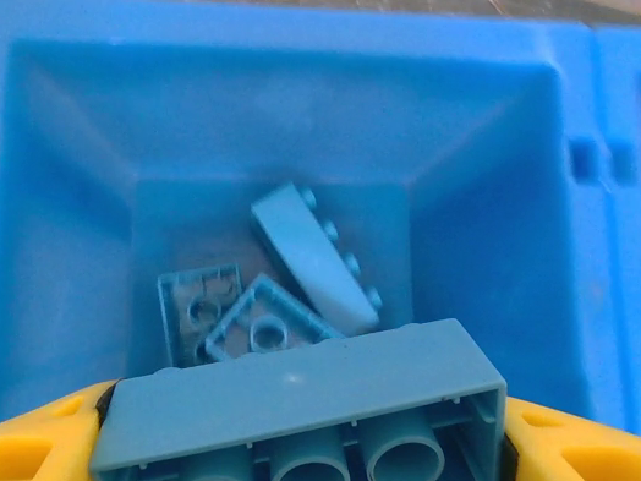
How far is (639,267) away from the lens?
118 millimetres

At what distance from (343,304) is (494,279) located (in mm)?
57

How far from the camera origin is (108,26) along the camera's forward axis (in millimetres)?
109

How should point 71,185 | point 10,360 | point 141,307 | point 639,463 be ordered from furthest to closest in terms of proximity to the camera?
point 141,307 → point 71,185 → point 10,360 → point 639,463

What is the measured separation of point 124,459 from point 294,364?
0.029 metres

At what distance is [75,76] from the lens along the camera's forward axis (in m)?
0.120

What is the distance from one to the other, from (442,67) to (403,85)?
12 mm

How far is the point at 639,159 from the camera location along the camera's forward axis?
4.83 inches

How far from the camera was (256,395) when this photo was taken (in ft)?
0.249

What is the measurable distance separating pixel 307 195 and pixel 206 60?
0.267 ft

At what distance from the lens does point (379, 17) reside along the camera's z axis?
11.9 centimetres

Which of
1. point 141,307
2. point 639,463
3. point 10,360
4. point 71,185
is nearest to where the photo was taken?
point 639,463

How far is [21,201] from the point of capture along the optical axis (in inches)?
4.43

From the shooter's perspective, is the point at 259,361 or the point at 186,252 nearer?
the point at 259,361

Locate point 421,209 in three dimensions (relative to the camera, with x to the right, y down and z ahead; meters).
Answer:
(0.043, -0.013, 0.206)

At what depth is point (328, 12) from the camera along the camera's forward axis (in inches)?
4.63

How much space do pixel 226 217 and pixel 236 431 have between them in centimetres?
15.0

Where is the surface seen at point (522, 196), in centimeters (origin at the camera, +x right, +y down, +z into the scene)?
(5.6, -1.2, 13.6)

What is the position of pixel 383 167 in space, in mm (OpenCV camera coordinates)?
(26, -30, 199)

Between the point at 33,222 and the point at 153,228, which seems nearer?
the point at 33,222

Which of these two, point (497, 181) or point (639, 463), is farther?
point (497, 181)

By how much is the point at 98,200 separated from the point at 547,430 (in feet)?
0.499

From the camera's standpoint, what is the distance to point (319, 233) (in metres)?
0.186
